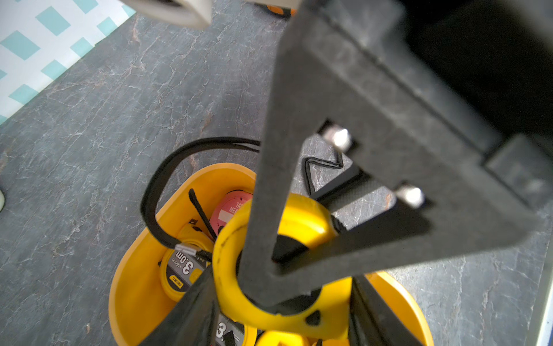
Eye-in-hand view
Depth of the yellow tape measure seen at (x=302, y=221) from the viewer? 6.8 centimeters
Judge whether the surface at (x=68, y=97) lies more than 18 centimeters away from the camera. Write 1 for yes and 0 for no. 1
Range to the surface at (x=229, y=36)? 34.0 centimeters
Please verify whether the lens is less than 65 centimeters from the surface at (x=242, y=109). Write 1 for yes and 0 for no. 1
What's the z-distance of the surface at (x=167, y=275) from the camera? 18.8 centimeters
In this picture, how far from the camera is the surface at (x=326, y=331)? 7.5 centimeters
